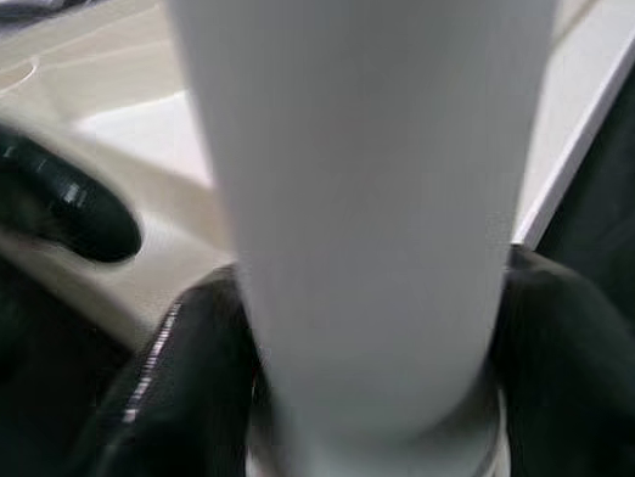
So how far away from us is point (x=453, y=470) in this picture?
7.1 centimetres
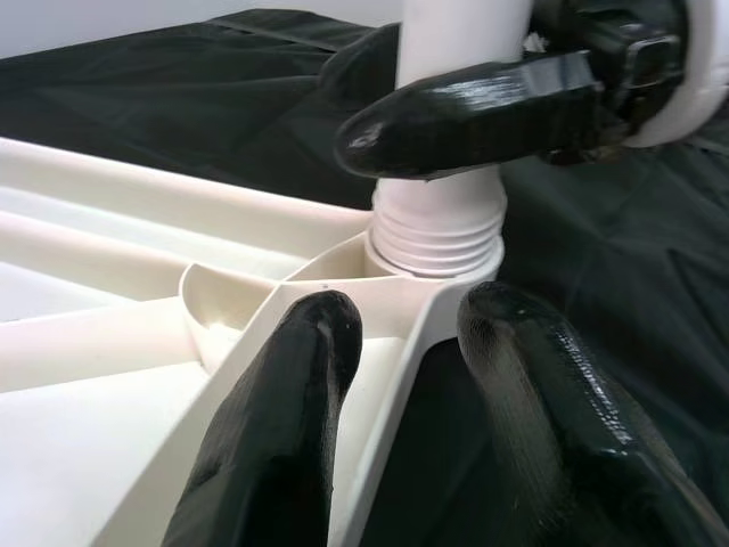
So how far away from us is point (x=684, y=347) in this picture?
20.7 centimetres
